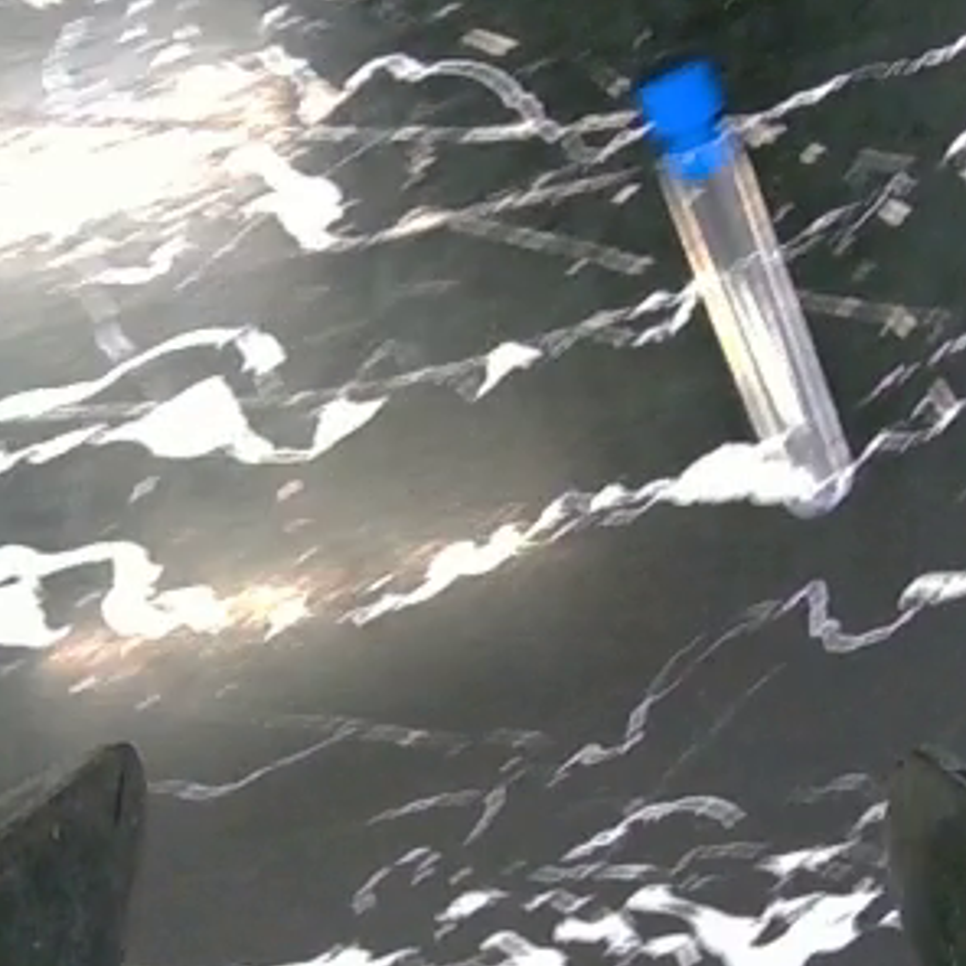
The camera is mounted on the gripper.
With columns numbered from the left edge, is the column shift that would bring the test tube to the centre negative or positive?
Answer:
negative
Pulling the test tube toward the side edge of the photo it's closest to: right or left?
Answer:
right
